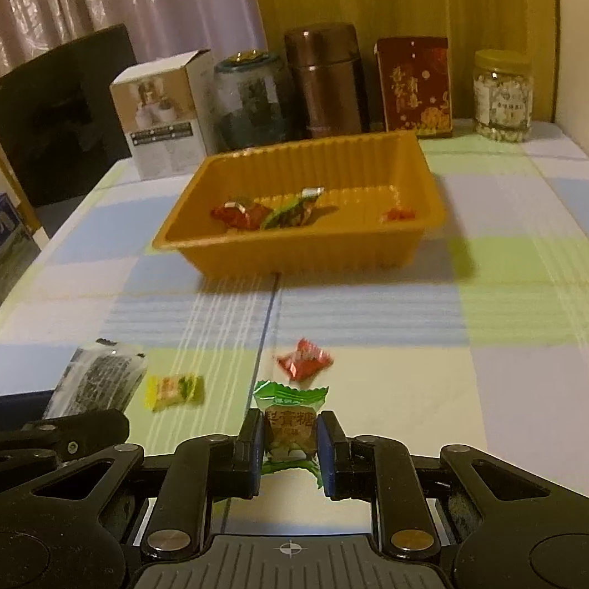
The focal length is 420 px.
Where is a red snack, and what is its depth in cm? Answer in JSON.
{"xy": [301, 363], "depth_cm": 31.4}
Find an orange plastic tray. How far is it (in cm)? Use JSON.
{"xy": [375, 173], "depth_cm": 48.7}
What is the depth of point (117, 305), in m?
0.43
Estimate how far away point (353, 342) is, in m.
0.34
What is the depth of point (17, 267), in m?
0.87
